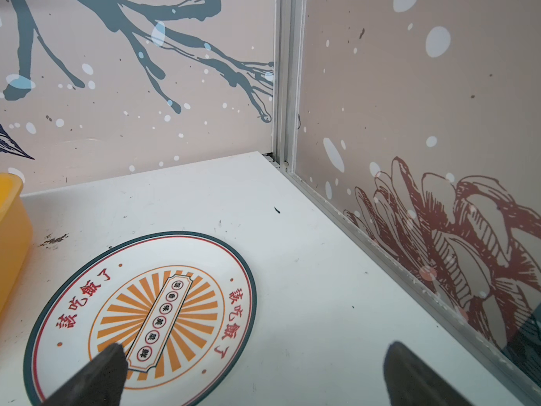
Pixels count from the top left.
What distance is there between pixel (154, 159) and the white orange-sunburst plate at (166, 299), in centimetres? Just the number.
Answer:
30.1
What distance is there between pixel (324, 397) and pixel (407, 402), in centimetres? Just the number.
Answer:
12.6
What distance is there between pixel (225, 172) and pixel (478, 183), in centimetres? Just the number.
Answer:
34.1
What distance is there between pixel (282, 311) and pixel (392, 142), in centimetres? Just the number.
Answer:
22.3
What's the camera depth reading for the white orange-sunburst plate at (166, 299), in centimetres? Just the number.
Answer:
24.5
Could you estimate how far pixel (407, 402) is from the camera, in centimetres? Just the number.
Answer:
8.3
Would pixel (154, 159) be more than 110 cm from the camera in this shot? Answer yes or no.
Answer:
No
